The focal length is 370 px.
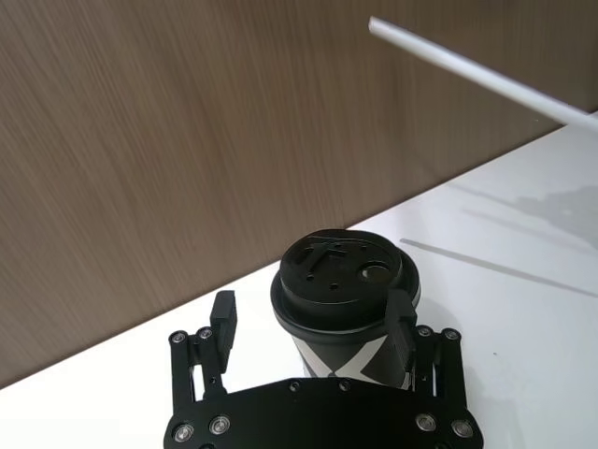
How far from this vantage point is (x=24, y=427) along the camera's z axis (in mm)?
310

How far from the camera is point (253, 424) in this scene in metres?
0.096

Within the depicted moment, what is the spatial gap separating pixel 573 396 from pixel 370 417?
211 millimetres

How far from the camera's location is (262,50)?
29.9 cm

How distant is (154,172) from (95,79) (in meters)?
0.080

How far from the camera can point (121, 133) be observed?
28.0 centimetres

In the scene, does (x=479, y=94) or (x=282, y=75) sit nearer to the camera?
(x=282, y=75)

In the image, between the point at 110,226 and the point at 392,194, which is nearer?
the point at 110,226

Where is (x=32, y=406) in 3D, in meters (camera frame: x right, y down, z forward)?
(-0.240, 0.159, 0.328)

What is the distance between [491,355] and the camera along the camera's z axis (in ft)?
0.869

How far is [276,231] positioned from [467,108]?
26.8 centimetres

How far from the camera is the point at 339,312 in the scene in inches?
6.94

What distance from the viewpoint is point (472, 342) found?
0.908ft

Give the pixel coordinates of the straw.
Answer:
(476, 74)

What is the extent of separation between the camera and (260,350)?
320 millimetres

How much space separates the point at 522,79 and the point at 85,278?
0.533 metres

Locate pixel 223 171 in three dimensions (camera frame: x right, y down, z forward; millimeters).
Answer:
(-68, -51, 332)

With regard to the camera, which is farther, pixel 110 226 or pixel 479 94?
pixel 479 94
